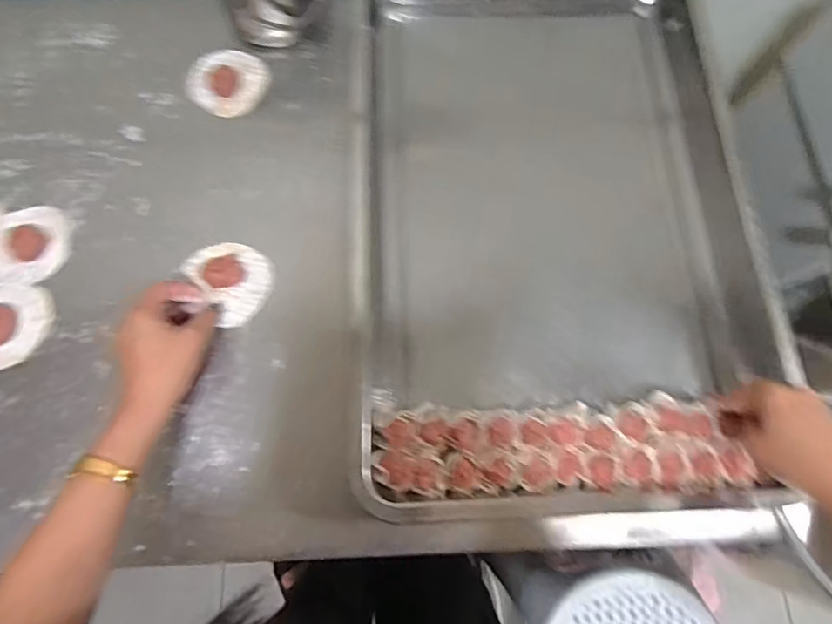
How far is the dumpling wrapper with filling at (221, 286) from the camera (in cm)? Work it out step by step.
Opposite edges: (179, 276), (274, 276)
True size: about 9.3 cm
Size in the image = 274 - 179 = 95 px
Focal length: about 540 px
Depth = focal length * true size / size in the image = 540 * 9.3 / 95 = 52.9 cm
